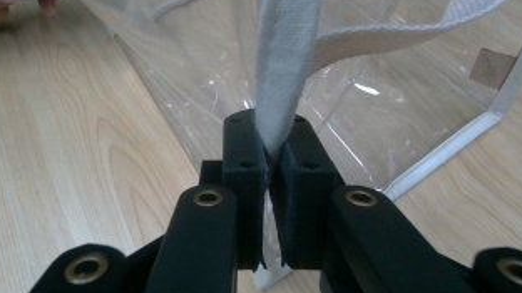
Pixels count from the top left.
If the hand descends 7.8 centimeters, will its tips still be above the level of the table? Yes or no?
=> Yes.
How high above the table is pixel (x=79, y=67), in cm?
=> 0.0 centimeters.
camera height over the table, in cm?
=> 22.9 centimeters.
